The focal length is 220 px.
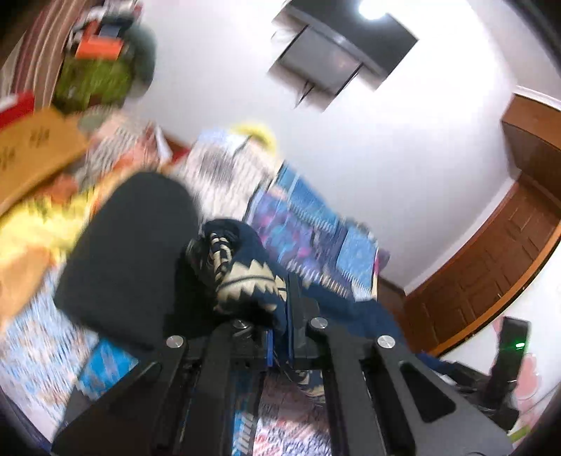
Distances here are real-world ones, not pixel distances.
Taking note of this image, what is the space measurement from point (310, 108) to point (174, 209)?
3.700ft

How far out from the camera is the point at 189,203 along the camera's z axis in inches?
13.55

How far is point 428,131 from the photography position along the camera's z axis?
1130 mm

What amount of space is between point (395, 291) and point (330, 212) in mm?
1913

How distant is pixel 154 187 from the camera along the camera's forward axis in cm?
28.5

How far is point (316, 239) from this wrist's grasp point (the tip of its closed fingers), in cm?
47.5

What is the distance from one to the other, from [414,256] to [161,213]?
2.137 metres

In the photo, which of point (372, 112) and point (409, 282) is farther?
point (409, 282)

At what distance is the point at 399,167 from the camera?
1.310m

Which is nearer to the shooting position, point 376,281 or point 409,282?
point 376,281

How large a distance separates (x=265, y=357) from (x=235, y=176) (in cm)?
46.5

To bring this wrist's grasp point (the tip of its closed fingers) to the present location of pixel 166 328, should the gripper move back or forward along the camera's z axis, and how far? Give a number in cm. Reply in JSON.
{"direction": "forward", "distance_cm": 4.3}

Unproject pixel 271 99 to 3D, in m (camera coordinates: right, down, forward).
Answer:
(-0.059, -0.744, 1.112)

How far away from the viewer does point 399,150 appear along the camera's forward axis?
1240 mm

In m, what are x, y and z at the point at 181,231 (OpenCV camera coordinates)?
(-0.145, 0.008, 0.288)

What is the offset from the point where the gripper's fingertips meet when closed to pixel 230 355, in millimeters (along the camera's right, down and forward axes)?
(-16, 7, -71)

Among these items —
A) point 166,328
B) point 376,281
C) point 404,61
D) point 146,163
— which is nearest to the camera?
point 166,328

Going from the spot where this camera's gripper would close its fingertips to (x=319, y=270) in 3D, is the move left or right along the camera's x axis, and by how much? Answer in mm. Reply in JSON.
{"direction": "right", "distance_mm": 79}

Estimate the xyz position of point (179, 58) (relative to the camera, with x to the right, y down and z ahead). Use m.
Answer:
(-0.630, -1.037, 0.914)

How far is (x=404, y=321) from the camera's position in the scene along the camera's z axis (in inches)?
68.94

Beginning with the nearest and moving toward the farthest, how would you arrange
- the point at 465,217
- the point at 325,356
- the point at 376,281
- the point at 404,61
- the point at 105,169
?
the point at 325,356, the point at 105,169, the point at 376,281, the point at 404,61, the point at 465,217

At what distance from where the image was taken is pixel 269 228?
19.37 inches

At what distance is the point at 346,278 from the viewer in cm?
63.3

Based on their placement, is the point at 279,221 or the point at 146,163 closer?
the point at 279,221

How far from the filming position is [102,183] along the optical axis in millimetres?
372

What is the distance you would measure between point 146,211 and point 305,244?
38.4cm

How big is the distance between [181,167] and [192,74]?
1048 mm
